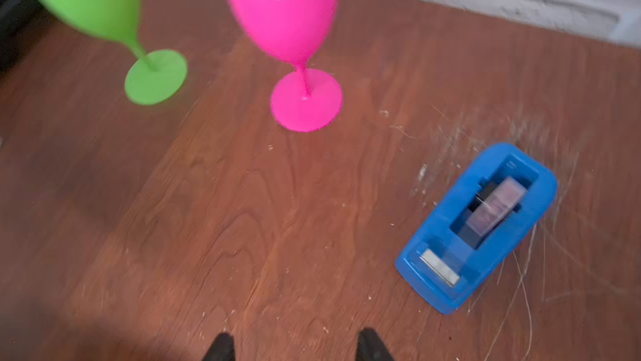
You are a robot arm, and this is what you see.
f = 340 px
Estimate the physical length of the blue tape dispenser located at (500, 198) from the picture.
0.121 m
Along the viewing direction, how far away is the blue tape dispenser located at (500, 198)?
0.221 m
